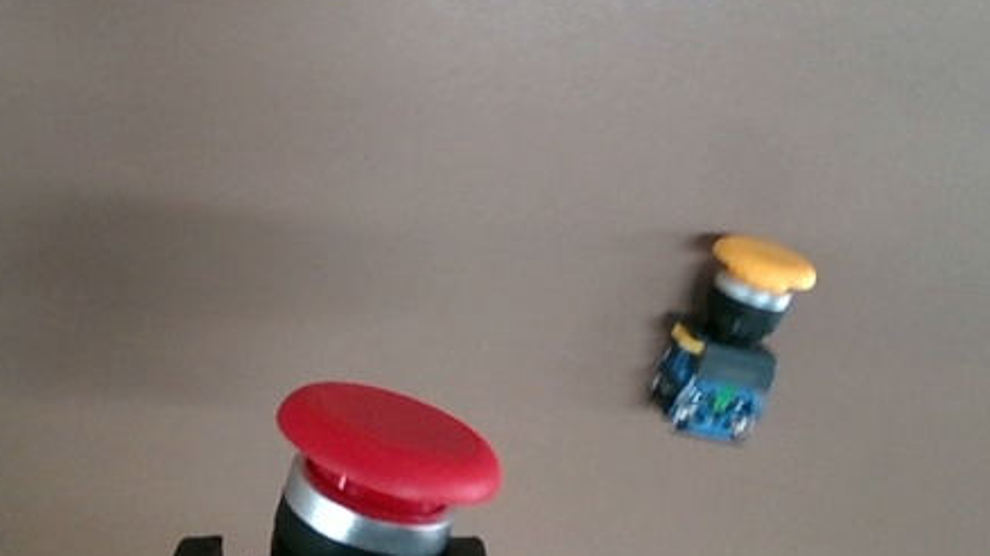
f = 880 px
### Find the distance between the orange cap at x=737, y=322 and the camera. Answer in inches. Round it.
13 in

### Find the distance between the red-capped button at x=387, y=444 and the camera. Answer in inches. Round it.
6 in

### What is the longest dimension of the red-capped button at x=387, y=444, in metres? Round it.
0.04 m

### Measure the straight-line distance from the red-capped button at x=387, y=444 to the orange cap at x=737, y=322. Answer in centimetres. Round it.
23 cm

